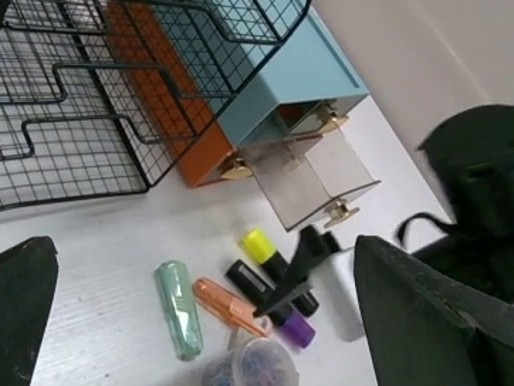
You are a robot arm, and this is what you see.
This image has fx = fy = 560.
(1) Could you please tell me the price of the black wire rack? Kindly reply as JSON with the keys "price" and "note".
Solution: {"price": null, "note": "The price can't be told from the photo."}
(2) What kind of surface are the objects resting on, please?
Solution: A white, flat surface
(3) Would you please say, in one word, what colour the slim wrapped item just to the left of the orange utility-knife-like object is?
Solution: Green
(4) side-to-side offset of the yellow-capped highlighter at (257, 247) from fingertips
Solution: Right 42 mm.
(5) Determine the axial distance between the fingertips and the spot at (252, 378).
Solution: Roughly 75 mm.
